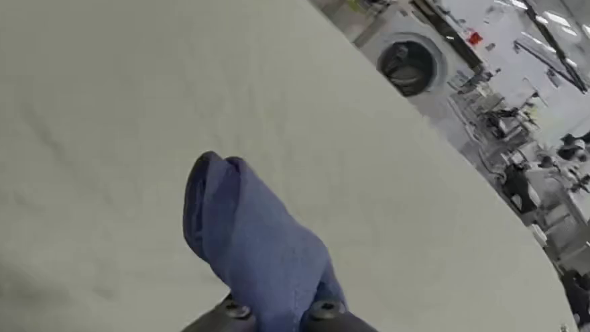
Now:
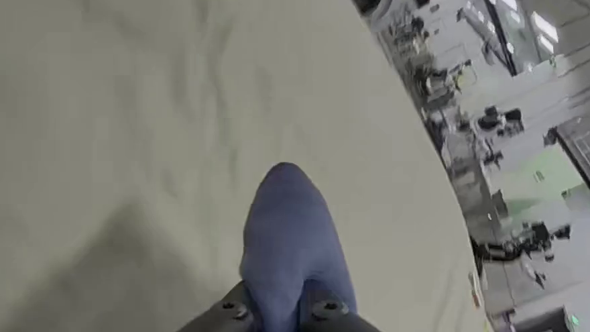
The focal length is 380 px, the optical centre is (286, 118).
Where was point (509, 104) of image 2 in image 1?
[585, 126]
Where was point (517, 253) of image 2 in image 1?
out of view
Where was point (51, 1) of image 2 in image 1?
[196, 287]
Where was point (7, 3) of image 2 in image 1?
[172, 303]
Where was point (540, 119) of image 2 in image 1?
out of view
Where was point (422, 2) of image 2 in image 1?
[475, 63]
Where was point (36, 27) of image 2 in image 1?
[194, 310]
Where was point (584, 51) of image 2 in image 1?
out of view
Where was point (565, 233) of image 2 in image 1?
out of view
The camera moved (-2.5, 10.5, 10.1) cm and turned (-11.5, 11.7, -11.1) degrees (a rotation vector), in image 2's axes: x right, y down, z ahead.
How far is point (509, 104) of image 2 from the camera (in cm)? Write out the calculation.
Same point in image 1: (585, 126)
Lens distortion: too large to triangulate
Depth by eye ≈ 678.1 cm
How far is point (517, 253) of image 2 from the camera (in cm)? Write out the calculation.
Same point in image 1: out of view, so can't triangulate
Depth by eye ≈ 391.4 cm
